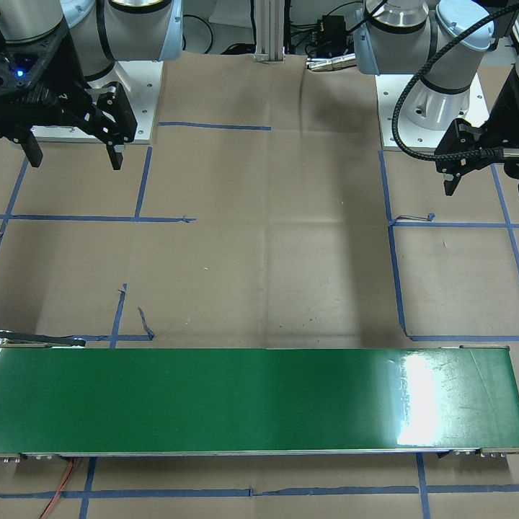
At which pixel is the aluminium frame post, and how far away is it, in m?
(269, 14), 1.090 m
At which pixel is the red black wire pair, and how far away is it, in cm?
(71, 462), 73.4 cm
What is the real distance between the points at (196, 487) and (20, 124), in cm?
53.7
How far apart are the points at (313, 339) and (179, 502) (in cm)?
31.9
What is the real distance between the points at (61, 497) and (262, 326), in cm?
38.3
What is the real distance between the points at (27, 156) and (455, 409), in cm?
65.8
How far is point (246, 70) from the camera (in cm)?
117.4
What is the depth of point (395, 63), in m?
0.95
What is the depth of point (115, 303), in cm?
87.3
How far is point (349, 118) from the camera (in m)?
1.11
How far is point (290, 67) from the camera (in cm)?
116.6
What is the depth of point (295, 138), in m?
1.09
